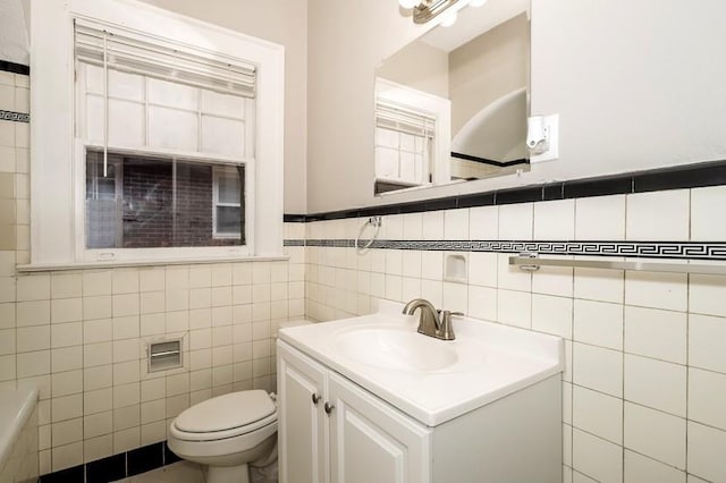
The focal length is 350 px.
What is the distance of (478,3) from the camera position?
4.04 feet

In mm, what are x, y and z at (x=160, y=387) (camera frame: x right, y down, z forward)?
(-1088, 783, 1854)

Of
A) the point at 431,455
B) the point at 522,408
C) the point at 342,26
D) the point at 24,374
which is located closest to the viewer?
the point at 431,455

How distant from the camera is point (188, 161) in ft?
6.57

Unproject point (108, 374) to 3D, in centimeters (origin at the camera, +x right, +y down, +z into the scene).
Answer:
(-128, 67, 173)

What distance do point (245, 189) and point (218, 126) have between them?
401mm

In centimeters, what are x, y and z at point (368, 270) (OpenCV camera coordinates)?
(3, 15, 176)

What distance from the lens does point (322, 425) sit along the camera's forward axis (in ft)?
3.47

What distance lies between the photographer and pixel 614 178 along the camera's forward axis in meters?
0.87

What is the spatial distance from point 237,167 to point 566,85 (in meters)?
1.79

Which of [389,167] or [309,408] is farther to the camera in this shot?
[389,167]

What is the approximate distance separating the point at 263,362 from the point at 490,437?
1659mm

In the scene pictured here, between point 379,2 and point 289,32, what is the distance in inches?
32.5

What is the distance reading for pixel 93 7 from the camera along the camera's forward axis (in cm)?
170

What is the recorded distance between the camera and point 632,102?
84 centimetres

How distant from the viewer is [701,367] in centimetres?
75

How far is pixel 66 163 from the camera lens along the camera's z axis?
164cm

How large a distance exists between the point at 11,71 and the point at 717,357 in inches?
104

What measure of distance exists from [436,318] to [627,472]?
2.04 feet

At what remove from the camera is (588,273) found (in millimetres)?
924

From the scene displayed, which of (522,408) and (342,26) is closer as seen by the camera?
(522,408)

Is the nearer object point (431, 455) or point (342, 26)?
point (431, 455)

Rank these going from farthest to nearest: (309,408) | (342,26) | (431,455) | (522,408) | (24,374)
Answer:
1. (342,26)
2. (24,374)
3. (309,408)
4. (522,408)
5. (431,455)
